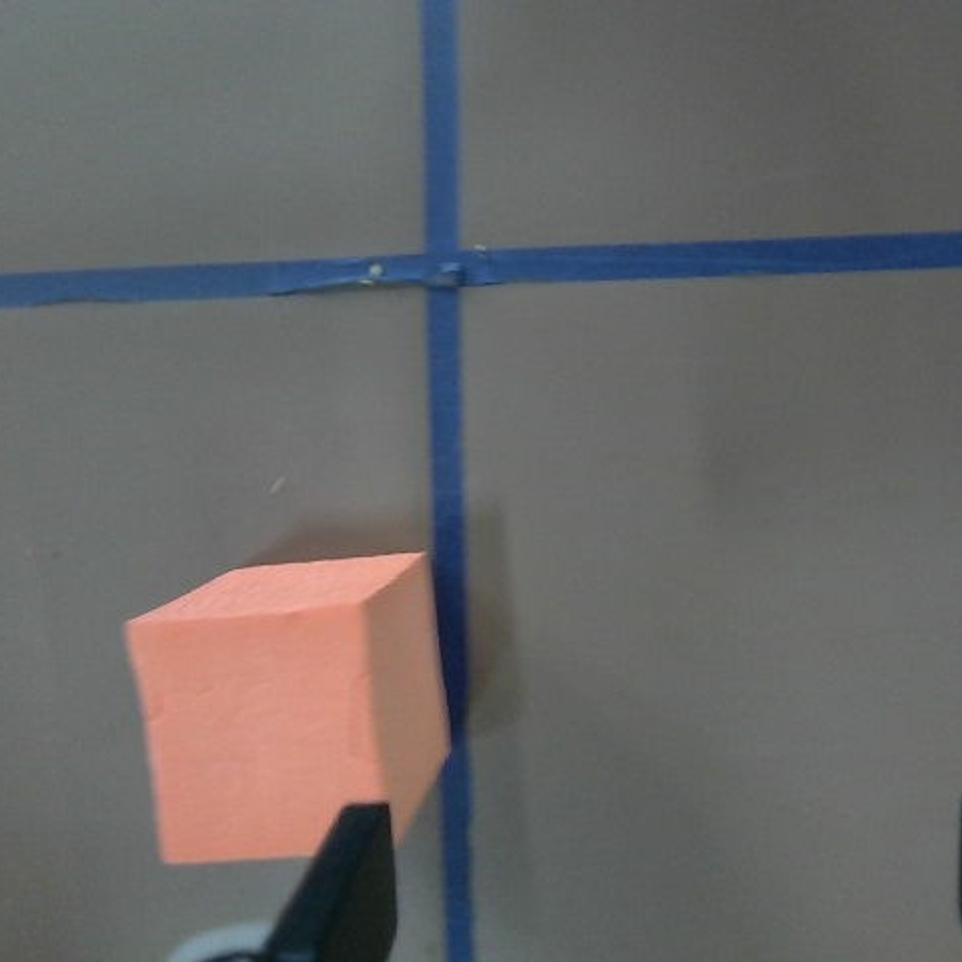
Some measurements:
Give me the fingertip distance to the small orange matte foam cube.
Answer:
105mm
